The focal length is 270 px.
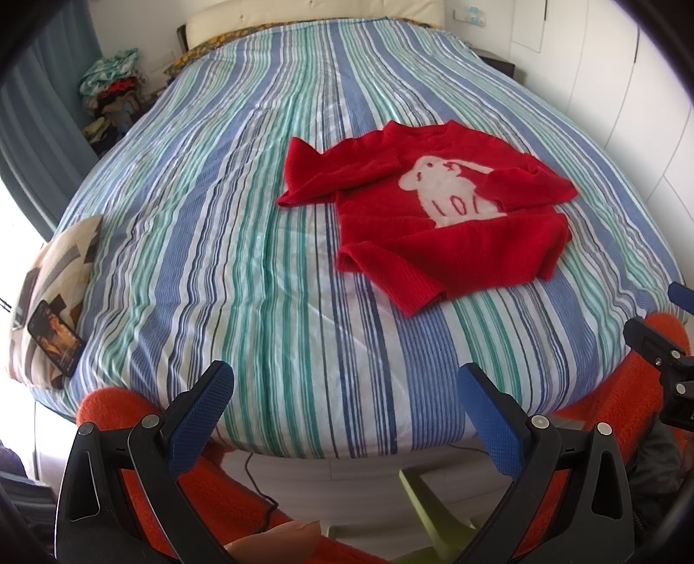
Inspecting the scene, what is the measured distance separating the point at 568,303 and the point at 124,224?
2.291 feet

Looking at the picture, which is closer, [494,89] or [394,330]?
[394,330]

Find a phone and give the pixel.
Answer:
(54, 338)

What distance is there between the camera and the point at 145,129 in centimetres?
71.0

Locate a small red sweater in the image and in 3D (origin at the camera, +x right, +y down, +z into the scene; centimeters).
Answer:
[434,208], at (11.1, -9.4, 30.3)

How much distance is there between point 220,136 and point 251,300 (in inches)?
17.93

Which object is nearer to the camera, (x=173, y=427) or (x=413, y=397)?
(x=173, y=427)

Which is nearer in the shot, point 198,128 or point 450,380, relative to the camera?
point 450,380

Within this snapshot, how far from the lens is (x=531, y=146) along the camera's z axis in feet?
1.265

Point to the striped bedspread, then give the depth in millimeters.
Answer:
[260,260], 288 millimeters

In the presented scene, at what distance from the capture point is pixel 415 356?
21.3 cm

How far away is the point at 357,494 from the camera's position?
0.563m

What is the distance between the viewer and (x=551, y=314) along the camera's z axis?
21.6cm

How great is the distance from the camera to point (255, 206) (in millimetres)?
335

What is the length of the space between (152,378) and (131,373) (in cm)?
3.8

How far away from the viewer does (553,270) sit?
0.243 metres

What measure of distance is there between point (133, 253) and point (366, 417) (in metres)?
0.403

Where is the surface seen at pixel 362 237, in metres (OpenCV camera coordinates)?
(0.020, -0.052, 0.287)

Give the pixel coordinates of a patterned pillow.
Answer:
(56, 286)

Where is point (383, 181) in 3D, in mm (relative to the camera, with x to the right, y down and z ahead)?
(54, -140, 338)

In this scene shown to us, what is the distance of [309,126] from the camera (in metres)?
0.449
